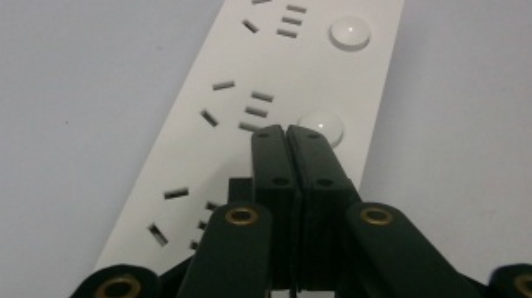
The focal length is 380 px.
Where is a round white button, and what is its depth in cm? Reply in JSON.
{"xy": [349, 30], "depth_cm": 13.7}
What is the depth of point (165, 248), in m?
0.111
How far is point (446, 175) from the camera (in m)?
0.148
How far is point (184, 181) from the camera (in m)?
0.119
